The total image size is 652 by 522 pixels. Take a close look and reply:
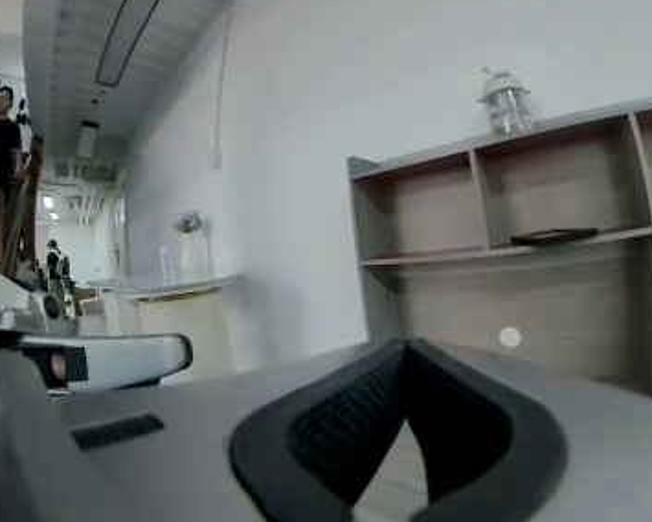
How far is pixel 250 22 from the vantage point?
1.23 meters

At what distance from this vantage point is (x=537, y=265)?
1.598 feet

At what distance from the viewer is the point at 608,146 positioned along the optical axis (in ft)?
1.11

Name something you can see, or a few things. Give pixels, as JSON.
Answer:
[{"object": "glass jar", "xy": [502, 102]}]

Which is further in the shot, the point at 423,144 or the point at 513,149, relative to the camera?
the point at 423,144

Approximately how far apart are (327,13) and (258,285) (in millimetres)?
1151

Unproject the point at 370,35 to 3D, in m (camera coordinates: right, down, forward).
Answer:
(0.104, -0.725, 0.715)

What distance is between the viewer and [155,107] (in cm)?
254.0

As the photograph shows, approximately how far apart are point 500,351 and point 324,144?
0.82 meters

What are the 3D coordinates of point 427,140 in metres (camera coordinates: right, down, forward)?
(0.253, -0.311, 0.636)

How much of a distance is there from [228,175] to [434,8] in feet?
3.81

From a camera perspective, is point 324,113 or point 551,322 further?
point 324,113

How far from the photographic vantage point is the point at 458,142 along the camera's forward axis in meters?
0.58

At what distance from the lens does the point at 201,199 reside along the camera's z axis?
1610mm

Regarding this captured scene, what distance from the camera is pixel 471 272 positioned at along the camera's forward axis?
0.60 metres

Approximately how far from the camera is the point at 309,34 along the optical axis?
35.81 inches

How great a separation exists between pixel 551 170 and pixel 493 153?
14.1cm

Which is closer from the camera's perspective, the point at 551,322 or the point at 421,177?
the point at 551,322
